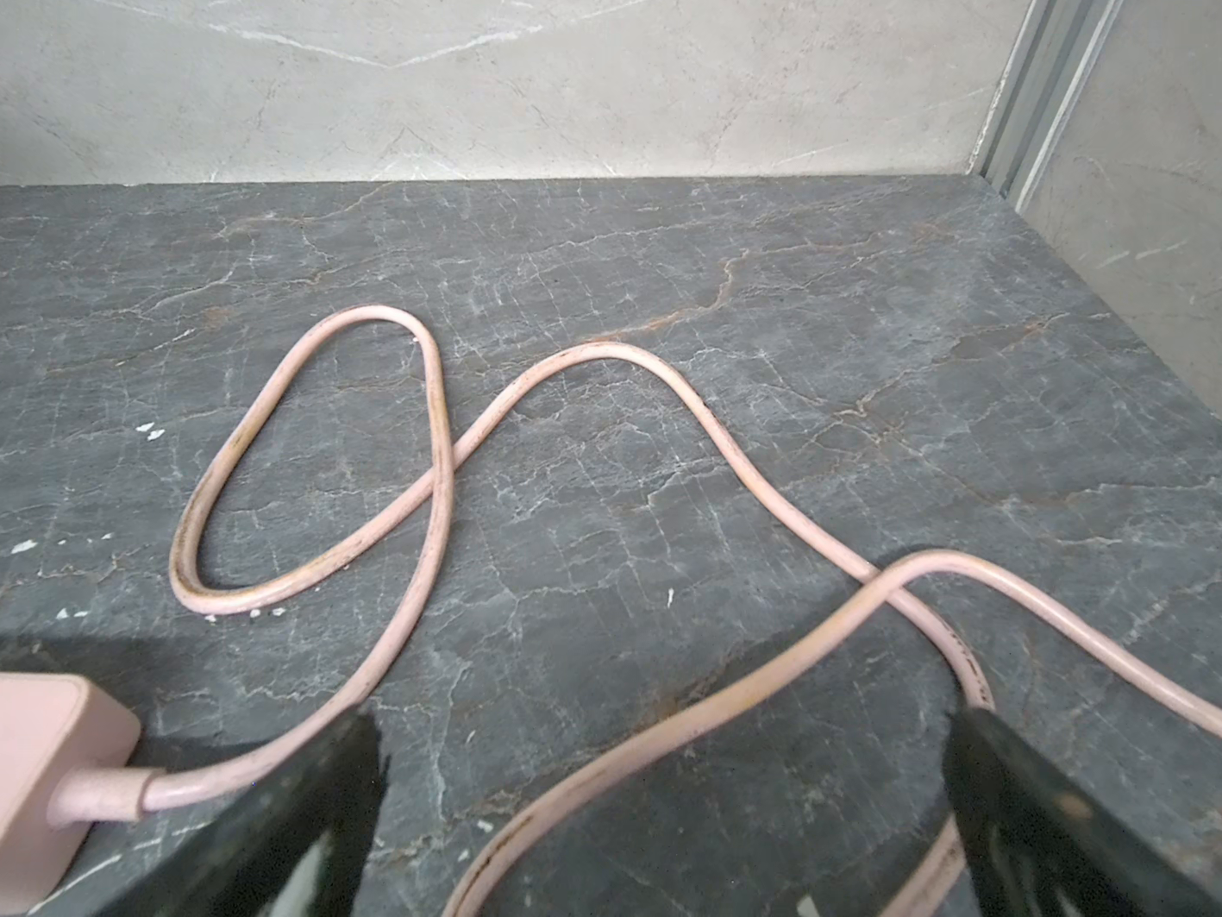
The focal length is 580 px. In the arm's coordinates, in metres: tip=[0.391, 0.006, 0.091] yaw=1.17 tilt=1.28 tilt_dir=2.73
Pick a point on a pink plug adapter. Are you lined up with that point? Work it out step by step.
Pink plug adapter: pixel (1, 750)
Spot straight below the gripper: (665, 854)
Offset right in the picture ≈ -0.162 m
Offset up in the picture ≈ 0.012 m
Picture right, in the arm's axes = (cos(yaw), sin(yaw)) = (cos(1.17), sin(1.17)) = (0.390, 0.921)
Picture up, in the arm's axes = (-sin(yaw), cos(yaw)) = (-0.921, 0.390)
Move = offset right · picture right + offset up · picture up = -0.162 · (0.390, 0.921) + 0.012 · (-0.921, 0.390) = (-0.074, -0.145) m
Goal = tip + move = (0.391, 0.006) + (-0.074, -0.145) = (0.317, -0.139) m
Distance to move = √((-0.074)² + (-0.145)²) = 0.163 m
Lined up (within 0.02 m)? 0.163 ≥ 0.02, so no
